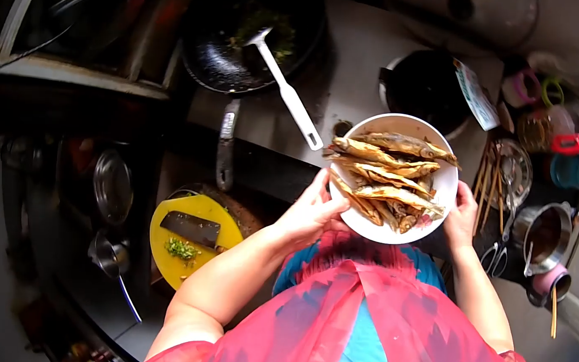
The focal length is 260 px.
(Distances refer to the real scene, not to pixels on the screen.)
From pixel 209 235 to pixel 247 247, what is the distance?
0.394m

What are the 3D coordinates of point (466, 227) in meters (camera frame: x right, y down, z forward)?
(0.283, 0.075, 0.345)

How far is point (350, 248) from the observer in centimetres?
42.4

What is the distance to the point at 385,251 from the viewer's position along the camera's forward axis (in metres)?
0.409

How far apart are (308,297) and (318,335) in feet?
0.195

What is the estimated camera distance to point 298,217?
13.84 inches

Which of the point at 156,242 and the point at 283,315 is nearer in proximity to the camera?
the point at 283,315

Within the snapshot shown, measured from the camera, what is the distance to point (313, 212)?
350mm

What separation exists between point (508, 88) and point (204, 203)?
86.4 centimetres

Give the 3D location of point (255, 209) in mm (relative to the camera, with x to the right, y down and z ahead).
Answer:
(-99, 81, 740)

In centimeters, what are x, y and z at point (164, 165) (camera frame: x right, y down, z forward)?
(-41.0, -5.1, 77.4)

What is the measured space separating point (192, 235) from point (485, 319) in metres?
0.741

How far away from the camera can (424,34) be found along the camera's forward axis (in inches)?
18.09

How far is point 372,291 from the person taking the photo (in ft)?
0.810

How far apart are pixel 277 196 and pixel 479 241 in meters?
0.554

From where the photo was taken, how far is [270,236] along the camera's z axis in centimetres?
34.8

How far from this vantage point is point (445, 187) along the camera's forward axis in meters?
0.314

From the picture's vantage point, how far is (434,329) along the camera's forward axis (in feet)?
0.616

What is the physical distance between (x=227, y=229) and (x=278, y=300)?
0.450m
